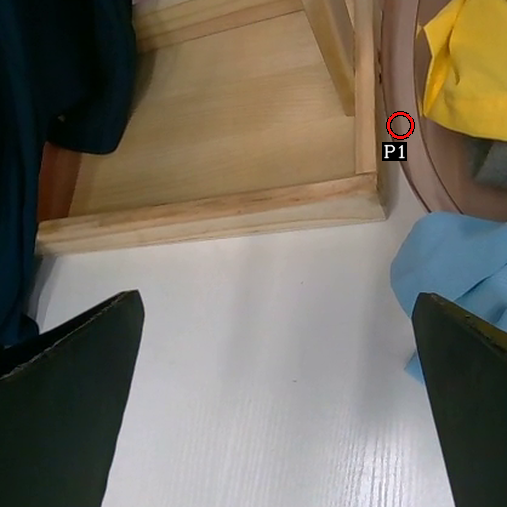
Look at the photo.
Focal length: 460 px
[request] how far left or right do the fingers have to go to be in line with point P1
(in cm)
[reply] 7.2cm right
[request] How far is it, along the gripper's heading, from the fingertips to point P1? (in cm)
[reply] 15.3cm
